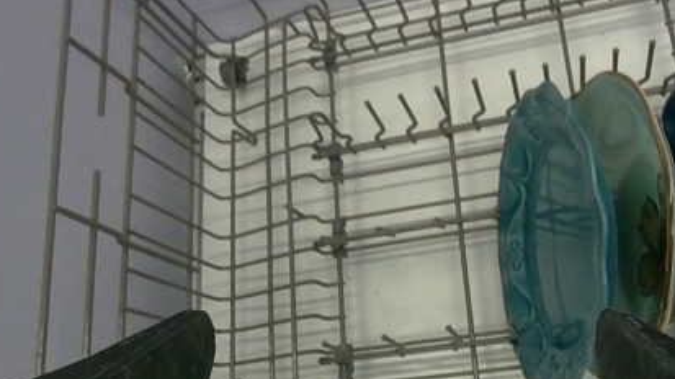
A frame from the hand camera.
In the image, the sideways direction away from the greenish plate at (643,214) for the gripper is left.
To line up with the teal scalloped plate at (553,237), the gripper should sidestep right.
